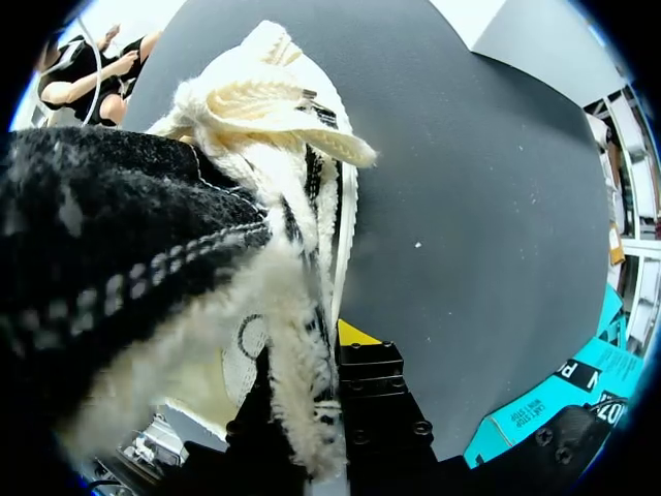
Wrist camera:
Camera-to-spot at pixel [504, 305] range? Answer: 12.7 cm
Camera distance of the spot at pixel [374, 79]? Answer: 12.2 cm
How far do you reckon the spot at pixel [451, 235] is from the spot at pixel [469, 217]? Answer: 1.9 cm
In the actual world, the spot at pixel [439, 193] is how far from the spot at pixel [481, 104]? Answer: 10.0 cm
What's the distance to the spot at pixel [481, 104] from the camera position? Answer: 12.0 cm
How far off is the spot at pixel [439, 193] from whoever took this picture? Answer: 12.6 cm
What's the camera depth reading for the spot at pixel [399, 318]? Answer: 13.0 cm
